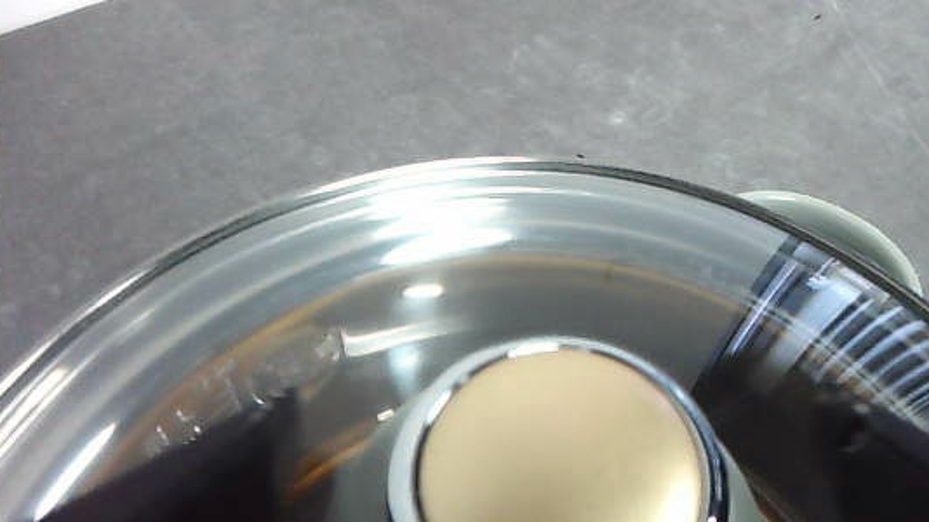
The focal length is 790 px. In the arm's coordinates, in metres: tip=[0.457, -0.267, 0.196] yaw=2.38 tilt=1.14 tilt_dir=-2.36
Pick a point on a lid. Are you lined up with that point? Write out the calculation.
Lid: at (512, 357)
Where the gripper would land, going straight down: (556, 411)
Error right in the picture ~ -0.007 m
Error up in the picture ~ -0.001 m
Picture right, in the arm's axes = (cos(yaw), sin(yaw)) = (cos(2.38), sin(2.38)) = (-0.724, 0.690)
Picture up, in the arm's axes = (-sin(yaw), cos(yaw)) = (-0.690, -0.724)
Move = error right * picture right + error up * picture up = -0.007 * (-0.724, 0.690) + (-0.001) * (-0.690, -0.724) = (0.006, -0.004) m
Target = tip + move = (0.457, -0.267) + (0.006, -0.004) = (0.463, -0.271) m
Length of the move = sqrt(0.006**2 + (-0.004)**2) = 0.007 m
Lined up (within 0.02 m)? 0.007 < 0.02, so yes
